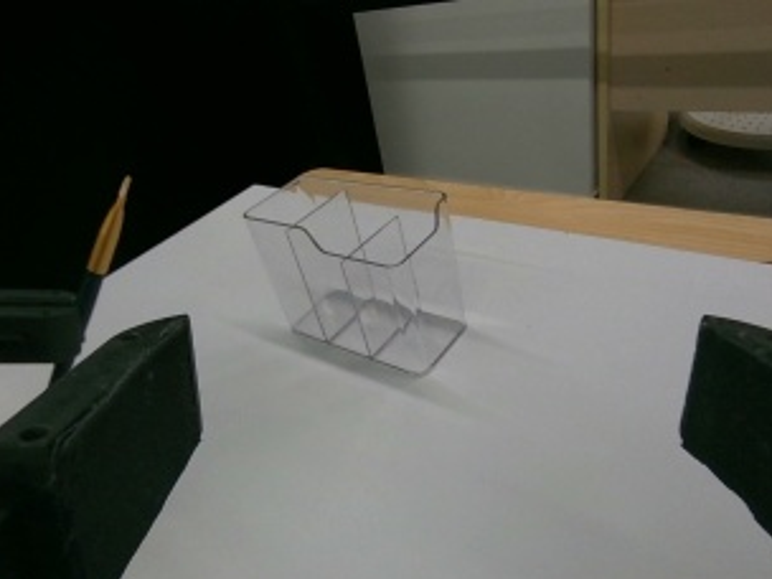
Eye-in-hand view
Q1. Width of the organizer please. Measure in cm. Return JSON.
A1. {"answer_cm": 13.2}

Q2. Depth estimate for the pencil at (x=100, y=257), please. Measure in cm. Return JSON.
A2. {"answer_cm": 22.5}

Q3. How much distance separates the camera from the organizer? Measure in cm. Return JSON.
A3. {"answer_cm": 38.0}

